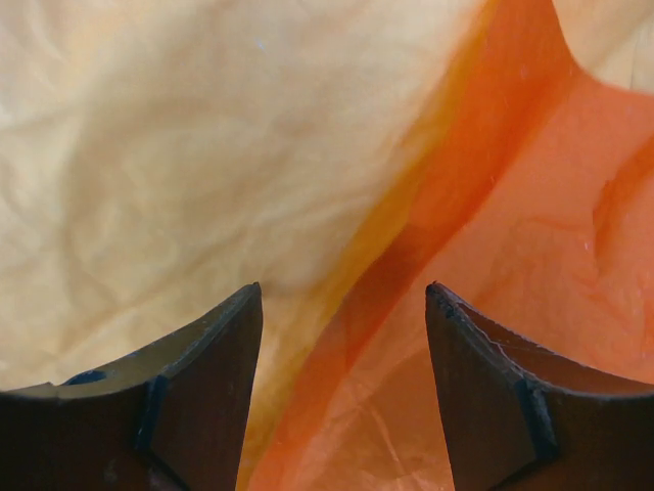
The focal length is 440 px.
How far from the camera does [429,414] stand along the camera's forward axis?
6.35 inches

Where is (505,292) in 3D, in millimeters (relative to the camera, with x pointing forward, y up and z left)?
(163, -18, -67)

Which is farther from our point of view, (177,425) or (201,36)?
(201,36)

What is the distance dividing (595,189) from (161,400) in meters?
0.172

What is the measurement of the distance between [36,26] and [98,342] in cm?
12.3

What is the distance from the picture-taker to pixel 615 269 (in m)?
0.164

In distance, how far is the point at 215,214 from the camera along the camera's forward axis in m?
0.171

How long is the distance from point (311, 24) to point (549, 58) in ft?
0.307

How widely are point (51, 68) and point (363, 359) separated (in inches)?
6.41

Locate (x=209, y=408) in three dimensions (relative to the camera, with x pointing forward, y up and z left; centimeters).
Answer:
(9.2, -3.4, 2.4)

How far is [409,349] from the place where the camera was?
16.5 centimetres

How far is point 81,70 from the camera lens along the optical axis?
172 mm

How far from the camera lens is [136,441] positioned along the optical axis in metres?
0.062

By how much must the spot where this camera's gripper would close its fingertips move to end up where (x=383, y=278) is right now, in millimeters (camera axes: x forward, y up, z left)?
(20, 5, -16)

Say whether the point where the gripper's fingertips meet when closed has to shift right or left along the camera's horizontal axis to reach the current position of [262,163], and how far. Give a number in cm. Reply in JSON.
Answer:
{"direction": "left", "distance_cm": 3.0}

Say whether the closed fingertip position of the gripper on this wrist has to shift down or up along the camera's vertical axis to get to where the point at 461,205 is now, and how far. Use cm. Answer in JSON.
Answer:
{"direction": "up", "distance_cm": 3.3}

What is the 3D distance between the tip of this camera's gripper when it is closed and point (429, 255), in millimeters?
41

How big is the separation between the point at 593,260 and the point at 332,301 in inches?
4.01

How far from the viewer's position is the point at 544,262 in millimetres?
163

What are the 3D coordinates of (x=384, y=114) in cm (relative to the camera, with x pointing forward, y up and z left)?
(16.3, 4.9, -2.2)

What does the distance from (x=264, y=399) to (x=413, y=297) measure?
0.069 meters

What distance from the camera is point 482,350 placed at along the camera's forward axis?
3.51 inches

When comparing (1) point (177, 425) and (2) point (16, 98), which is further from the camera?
(2) point (16, 98)

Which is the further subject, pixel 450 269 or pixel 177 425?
pixel 450 269

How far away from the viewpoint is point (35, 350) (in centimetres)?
17.8
